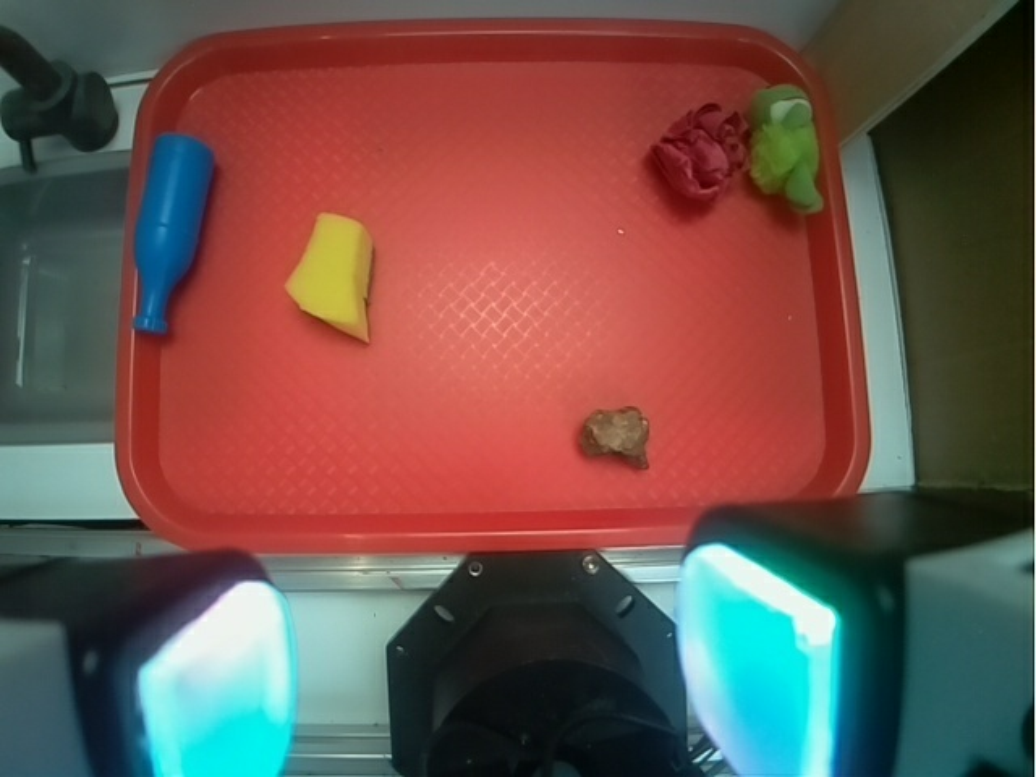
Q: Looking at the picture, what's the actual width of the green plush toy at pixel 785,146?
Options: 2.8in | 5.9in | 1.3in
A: 1.3in
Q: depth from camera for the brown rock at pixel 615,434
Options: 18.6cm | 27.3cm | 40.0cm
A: 27.3cm
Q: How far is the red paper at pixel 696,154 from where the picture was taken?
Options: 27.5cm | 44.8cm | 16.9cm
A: 27.5cm
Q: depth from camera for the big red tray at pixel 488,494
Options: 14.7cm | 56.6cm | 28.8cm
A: 28.8cm
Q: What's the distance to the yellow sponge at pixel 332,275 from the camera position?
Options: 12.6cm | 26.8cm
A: 26.8cm
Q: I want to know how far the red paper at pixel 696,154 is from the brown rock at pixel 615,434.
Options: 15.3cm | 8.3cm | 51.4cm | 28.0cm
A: 15.3cm
